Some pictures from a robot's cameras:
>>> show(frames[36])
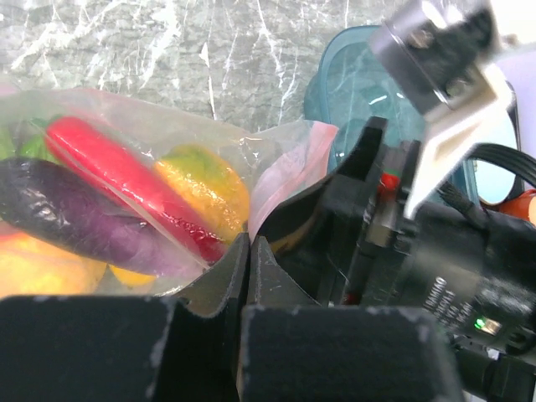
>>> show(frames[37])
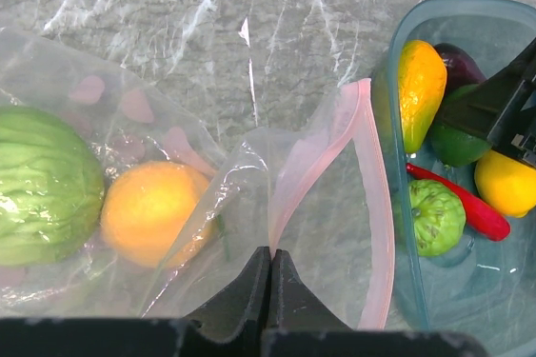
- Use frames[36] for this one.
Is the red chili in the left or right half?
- left
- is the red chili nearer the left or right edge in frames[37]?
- right
